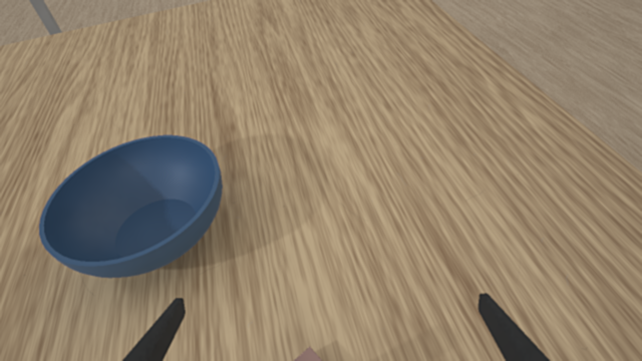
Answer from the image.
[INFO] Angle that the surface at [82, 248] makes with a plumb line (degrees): 41
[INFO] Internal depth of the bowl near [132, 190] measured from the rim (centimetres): 5.4
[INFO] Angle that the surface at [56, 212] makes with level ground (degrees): 82
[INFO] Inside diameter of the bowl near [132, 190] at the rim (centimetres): 15.0
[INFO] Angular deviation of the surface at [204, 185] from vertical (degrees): 43
